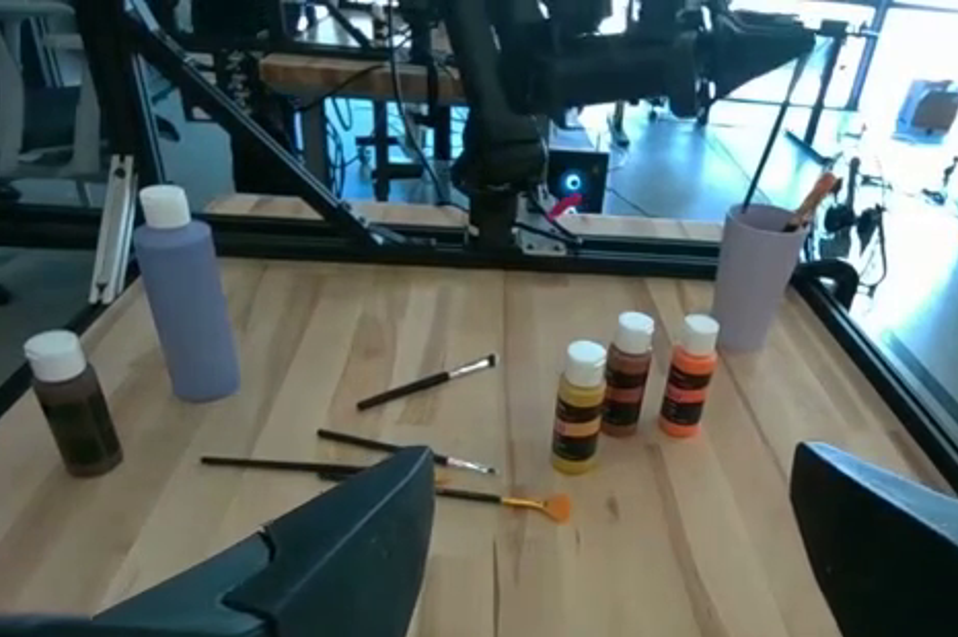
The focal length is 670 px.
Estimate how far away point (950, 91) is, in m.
4.352
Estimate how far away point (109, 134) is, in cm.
65.0
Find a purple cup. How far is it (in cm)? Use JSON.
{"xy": [759, 276], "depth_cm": 62.0}
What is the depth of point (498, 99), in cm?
67.3
